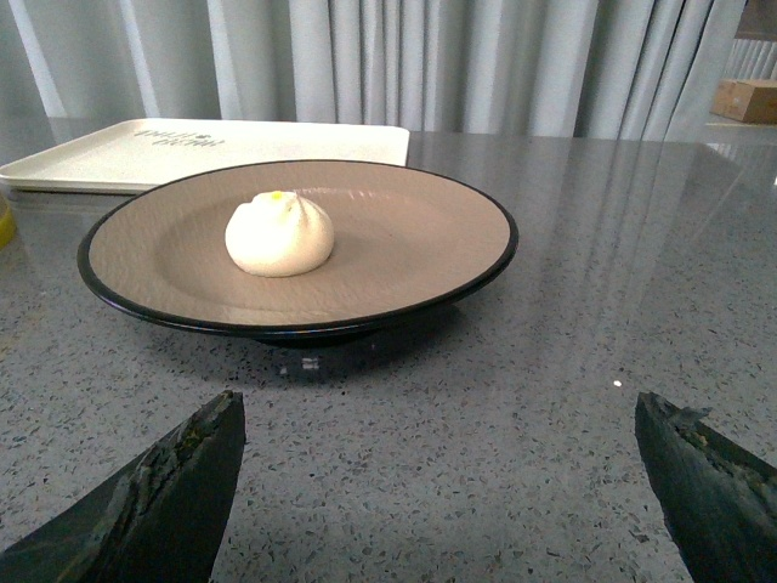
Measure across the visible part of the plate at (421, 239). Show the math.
Physical span ~ 20.3 cm
Edges: (78, 265), (518, 238)
Span in pixels = sqrt((518 - 78)**2 + (265 - 238)**2) = 441 px
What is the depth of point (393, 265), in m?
0.275
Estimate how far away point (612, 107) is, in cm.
66.6
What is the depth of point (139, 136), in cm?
62.6
